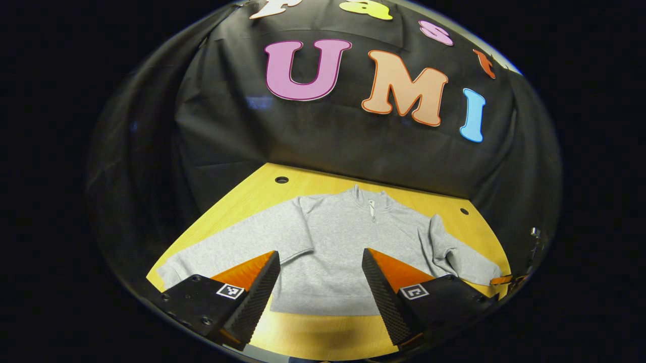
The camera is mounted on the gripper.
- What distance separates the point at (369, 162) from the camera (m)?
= 0.618
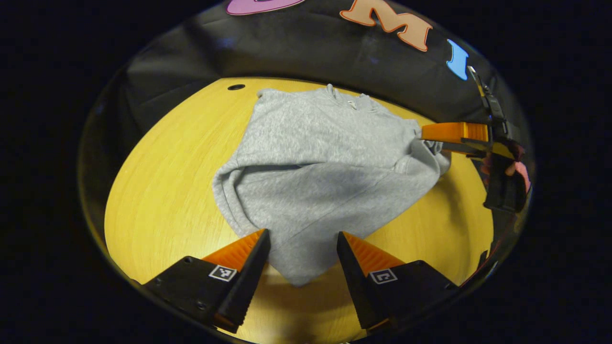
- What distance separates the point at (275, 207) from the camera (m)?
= 0.149
